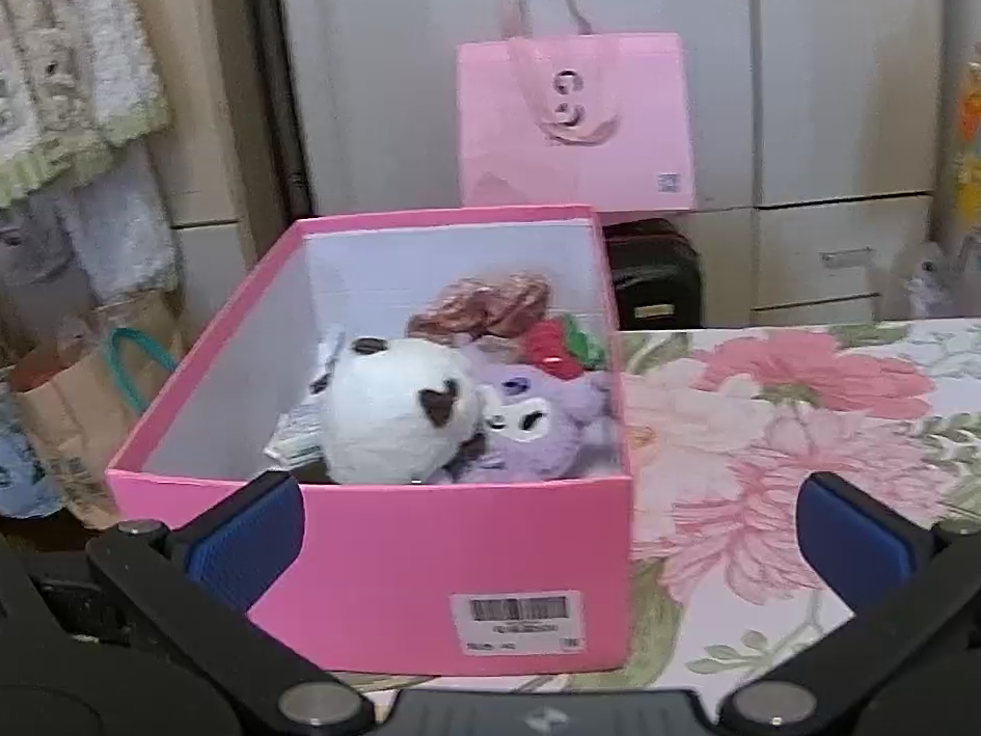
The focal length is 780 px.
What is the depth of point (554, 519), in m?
0.257
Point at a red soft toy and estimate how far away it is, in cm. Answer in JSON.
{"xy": [560, 349], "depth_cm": 45.4}
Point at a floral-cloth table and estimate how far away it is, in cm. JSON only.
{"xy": [897, 437], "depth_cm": 42.6}
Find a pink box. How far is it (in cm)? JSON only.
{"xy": [419, 562], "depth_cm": 26.7}
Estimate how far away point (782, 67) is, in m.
1.122
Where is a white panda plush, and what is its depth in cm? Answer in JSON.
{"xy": [399, 421], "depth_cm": 33.1}
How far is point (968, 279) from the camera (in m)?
1.150
